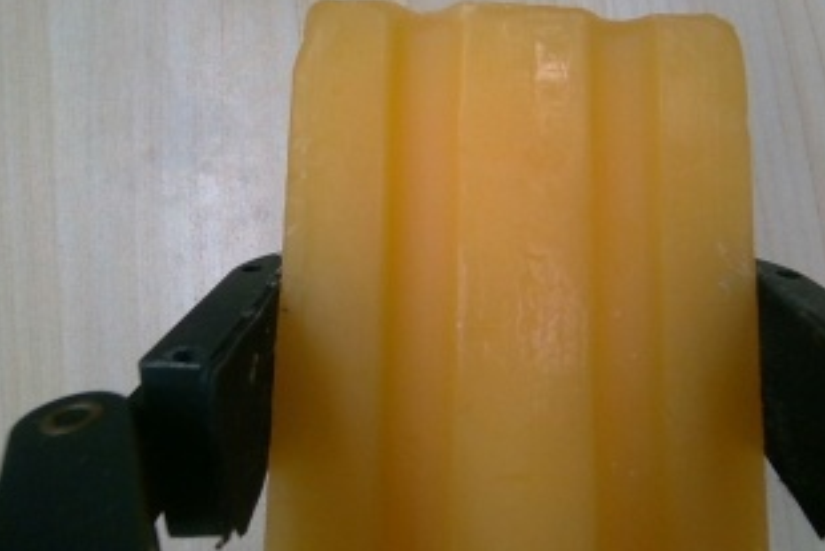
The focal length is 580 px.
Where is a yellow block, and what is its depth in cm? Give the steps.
Position in the image: (517, 421)
Edge pixels: (286, 280), (751, 280)
Size in the image = 751 - 286 = 465 px
True size ≈ 6.7 cm
Distance from the camera = focal length × true size / size in the image = 580 × 6.7 / 465 = 8.4 cm
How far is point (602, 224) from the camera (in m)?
0.082
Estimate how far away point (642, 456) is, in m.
0.077
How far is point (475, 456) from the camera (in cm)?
7.6
